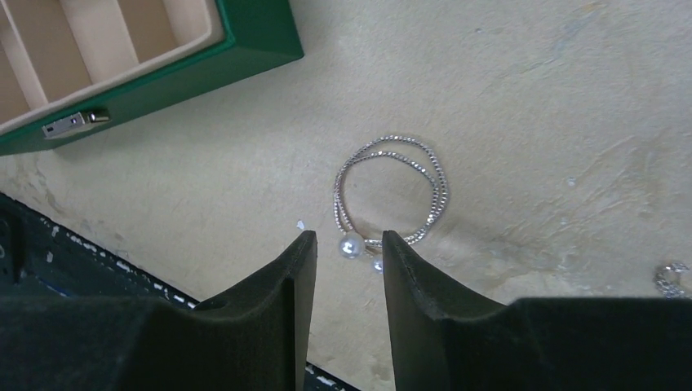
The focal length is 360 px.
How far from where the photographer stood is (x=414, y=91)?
173 millimetres

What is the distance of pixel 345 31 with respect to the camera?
17.5 cm

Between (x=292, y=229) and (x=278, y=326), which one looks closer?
(x=278, y=326)

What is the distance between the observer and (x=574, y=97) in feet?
0.50

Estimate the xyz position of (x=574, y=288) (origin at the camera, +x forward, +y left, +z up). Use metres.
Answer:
(0.173, -0.109, -0.043)

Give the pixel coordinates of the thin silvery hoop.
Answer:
(339,204)

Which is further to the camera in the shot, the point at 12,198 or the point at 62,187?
the point at 12,198

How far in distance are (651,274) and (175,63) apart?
22.9 centimetres

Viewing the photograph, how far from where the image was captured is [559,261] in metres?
0.17

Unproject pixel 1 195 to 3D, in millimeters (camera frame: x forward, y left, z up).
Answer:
(309, 310, 6)

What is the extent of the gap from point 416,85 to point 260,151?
0.10m

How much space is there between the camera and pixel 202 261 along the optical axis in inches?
9.92

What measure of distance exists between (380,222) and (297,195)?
0.05 meters

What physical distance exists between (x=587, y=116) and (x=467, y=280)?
97mm

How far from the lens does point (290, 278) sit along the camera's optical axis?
9.2 cm

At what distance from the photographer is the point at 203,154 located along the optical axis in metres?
0.23

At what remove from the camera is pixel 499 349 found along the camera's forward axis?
40mm

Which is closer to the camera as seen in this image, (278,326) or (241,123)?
(278,326)
